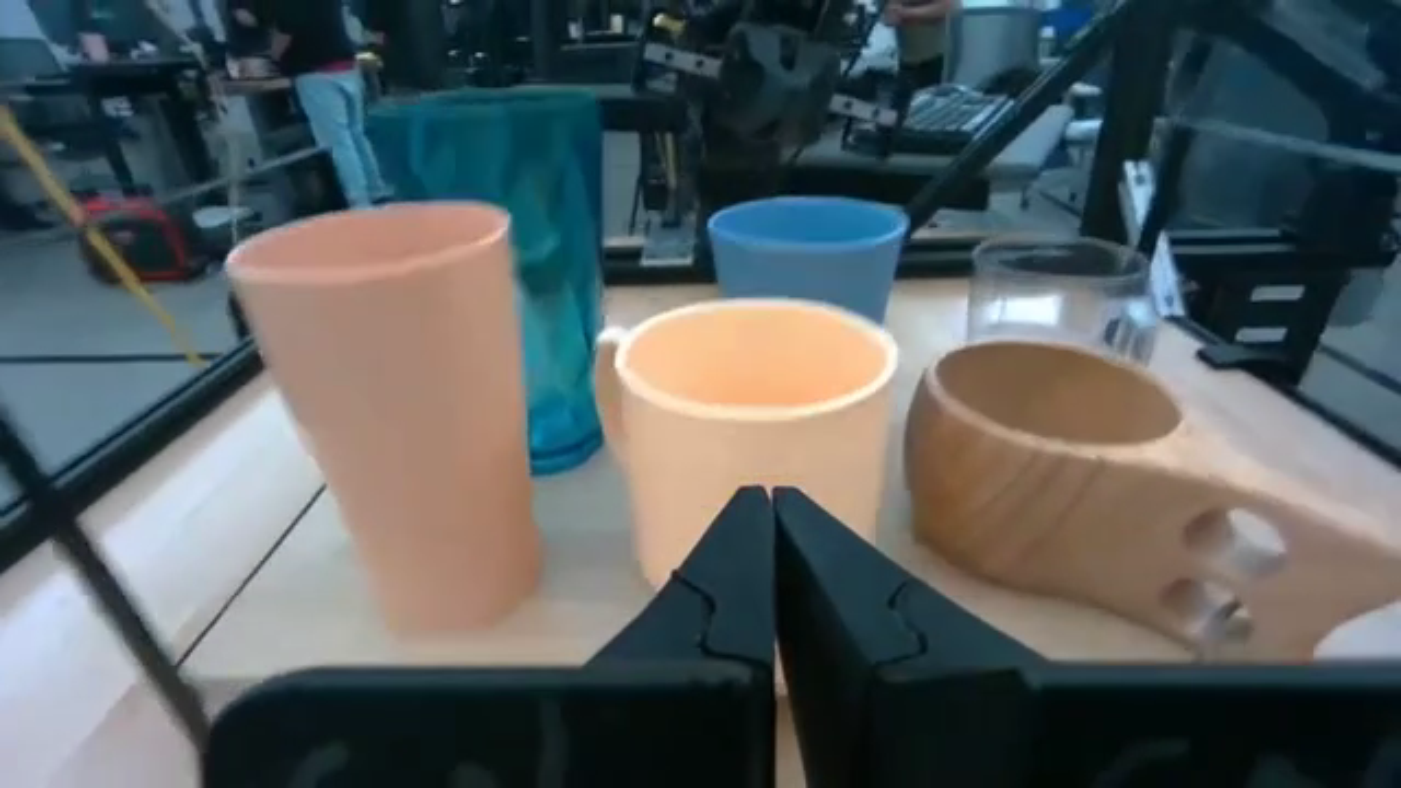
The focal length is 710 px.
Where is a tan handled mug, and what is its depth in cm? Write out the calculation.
Pixel: (1086, 500)
Endpoints: (1118, 611), (1185, 414)
Span in the image = √((1185 - 1118)² + (611 - 414)²) = 208 px
Actual span ≈ 6.6 cm
Depth = focal length × actual span / span in the image = 710 × 6.6 / 208 = 22.5 cm
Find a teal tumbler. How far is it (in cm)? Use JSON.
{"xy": [493, 145], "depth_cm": 24.6}
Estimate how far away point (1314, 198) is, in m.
0.680
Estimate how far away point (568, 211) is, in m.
0.278
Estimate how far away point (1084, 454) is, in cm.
20.7
